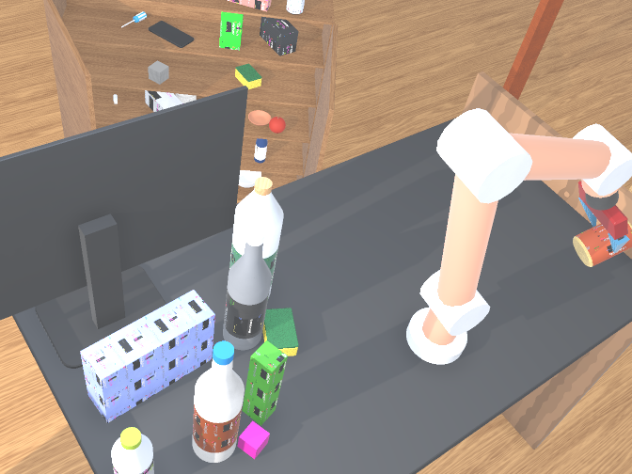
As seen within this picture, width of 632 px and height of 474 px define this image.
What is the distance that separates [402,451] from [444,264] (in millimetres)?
350

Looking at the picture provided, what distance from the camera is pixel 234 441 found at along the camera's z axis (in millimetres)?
1183

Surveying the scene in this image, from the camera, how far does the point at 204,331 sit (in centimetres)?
123.2

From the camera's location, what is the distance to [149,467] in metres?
1.082

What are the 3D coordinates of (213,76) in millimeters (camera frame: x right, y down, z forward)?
(-354, -556, 2442)

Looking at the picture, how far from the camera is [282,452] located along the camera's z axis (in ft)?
4.035

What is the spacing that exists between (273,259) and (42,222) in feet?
1.394

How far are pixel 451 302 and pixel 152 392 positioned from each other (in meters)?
0.560

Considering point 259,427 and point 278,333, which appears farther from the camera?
point 278,333

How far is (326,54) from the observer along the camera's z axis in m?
2.264

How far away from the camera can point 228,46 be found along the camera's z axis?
2277mm

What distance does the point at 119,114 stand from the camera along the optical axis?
8.155 ft

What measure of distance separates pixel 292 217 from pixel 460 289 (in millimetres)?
497

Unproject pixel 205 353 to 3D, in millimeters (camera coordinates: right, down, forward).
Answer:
(-203, 213, 1292)

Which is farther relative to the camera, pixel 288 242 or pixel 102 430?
pixel 288 242

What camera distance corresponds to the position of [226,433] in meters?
1.123

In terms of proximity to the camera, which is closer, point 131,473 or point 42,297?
point 131,473
